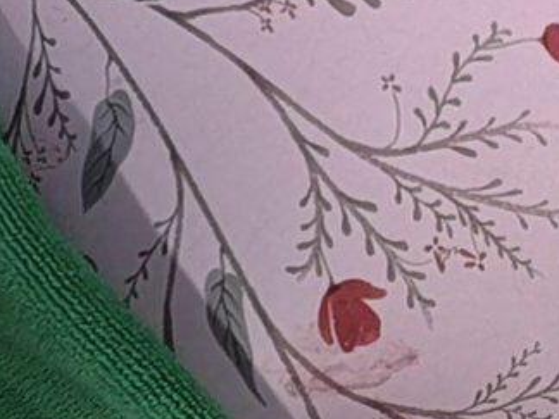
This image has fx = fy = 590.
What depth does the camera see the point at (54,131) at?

11.1 centimeters

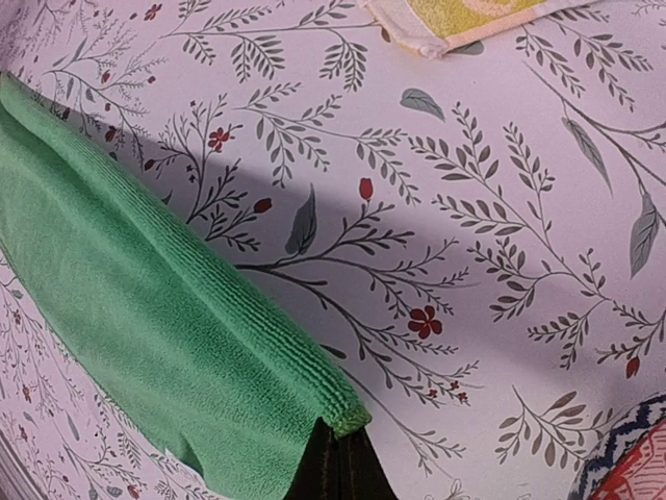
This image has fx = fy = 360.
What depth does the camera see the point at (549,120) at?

13.5 centimeters

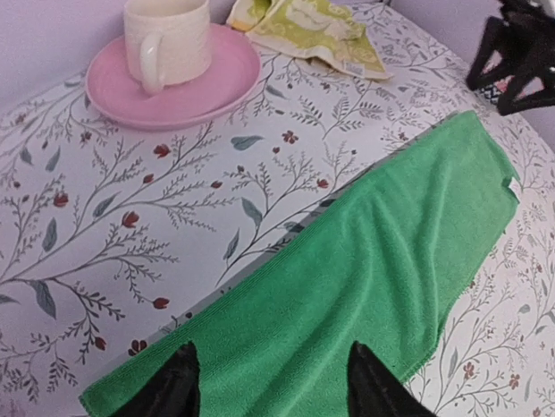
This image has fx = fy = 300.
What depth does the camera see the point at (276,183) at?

27.3 centimeters

